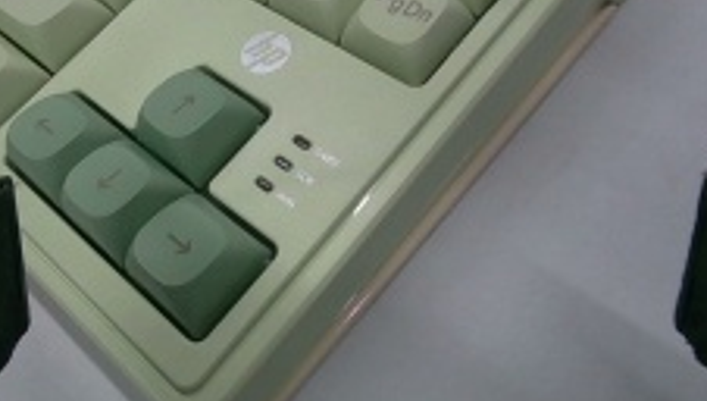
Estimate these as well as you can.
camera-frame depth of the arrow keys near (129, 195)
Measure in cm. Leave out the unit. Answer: 11.0
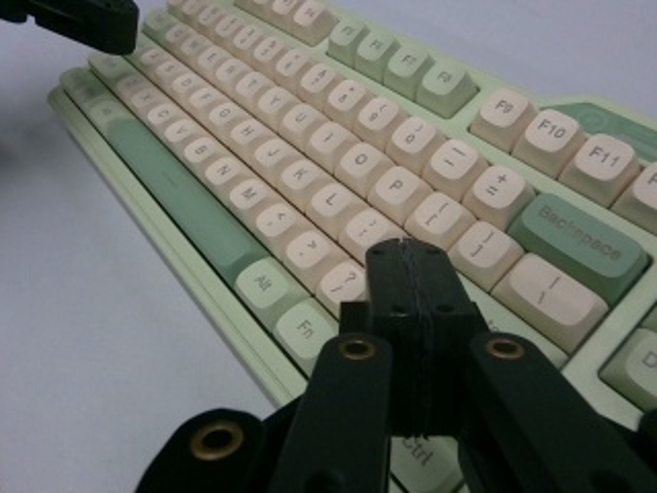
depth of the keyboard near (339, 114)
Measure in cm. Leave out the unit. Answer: 18.1
